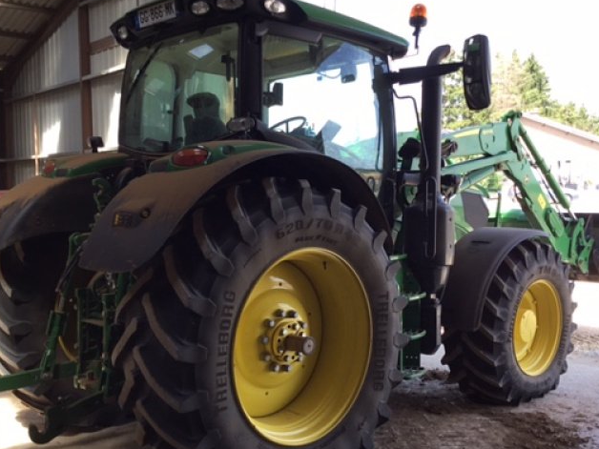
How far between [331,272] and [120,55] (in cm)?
1359

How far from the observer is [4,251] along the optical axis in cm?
365

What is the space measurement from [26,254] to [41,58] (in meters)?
16.8

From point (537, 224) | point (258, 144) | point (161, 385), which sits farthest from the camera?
point (537, 224)

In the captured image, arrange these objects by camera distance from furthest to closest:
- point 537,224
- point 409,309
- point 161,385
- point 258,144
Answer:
point 537,224
point 409,309
point 258,144
point 161,385

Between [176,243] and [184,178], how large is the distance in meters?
0.26

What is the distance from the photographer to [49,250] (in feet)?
12.3

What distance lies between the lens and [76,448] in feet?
12.1

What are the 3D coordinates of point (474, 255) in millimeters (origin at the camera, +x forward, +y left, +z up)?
(4255, -1099, -193)

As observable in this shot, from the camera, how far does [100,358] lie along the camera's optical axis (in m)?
3.10

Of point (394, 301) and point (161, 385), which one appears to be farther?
point (394, 301)

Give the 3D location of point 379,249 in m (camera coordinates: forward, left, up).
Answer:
(3.18, -0.37, -0.12)

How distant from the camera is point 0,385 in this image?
2.94 meters

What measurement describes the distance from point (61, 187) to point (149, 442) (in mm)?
1639

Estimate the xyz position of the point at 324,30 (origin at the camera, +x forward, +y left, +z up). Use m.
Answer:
(3.57, -0.13, 1.02)

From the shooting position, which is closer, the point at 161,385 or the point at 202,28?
the point at 161,385

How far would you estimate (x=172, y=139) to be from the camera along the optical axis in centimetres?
362

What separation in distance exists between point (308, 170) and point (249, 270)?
0.67m

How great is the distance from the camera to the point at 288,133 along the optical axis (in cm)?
340

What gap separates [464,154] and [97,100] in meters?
13.0

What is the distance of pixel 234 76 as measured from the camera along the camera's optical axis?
3262 mm

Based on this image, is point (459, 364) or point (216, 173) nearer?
point (216, 173)

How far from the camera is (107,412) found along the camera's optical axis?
3400 mm
